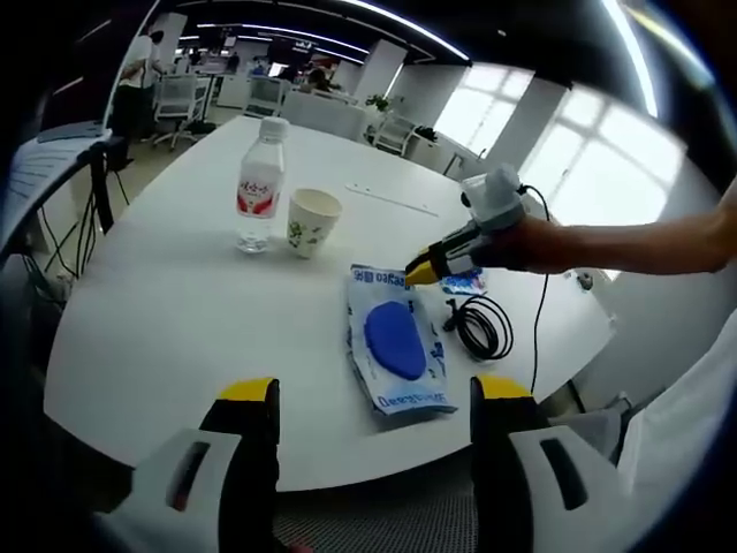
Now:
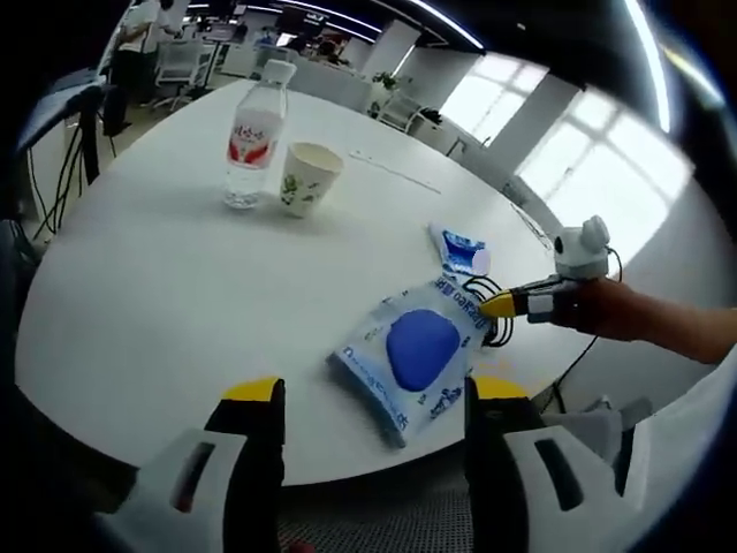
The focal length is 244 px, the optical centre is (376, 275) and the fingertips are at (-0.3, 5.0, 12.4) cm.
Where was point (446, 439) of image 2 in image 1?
[452, 444]
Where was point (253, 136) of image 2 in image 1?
[259, 190]
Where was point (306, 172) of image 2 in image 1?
[309, 218]
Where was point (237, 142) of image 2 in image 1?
[245, 195]
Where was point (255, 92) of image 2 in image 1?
[255, 148]
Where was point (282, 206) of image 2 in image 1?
[290, 249]
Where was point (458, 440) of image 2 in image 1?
[466, 446]
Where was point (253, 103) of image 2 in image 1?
[255, 157]
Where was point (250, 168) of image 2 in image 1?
[258, 217]
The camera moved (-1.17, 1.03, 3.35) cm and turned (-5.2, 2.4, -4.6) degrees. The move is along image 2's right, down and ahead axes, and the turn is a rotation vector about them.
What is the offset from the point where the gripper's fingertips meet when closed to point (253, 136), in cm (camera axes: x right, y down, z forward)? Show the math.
Same point in image 1: (259, 190)
Lens distortion: too large to triangulate
Estimated depth ≈ 18.9 cm
Right of the camera ≈ -12.0 cm
Down from the camera ≈ -13.7 cm
From the fingertips = (right, down, depth) - fingertips = (-12.0, -13.7, 18.9) - (-0.3, 5.0, 12.4) = (-11.7, -18.7, 6.5) cm
If I closed now, would that point be between the fingertips? no
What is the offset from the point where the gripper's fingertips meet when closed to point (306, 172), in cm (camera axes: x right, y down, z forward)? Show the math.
Same point in image 1: (309, 218)
Lens distortion: too large to triangulate
Estimated depth ≈ 24.2 cm
Right of the camera ≈ -7.6 cm
Down from the camera ≈ -11.3 cm
From the fingertips = (right, down, depth) - fingertips = (-7.6, -11.3, 24.2) - (-0.3, 5.0, 12.4) = (-7.3, -16.3, 11.8) cm
If I closed now, would that point be between the fingertips? no
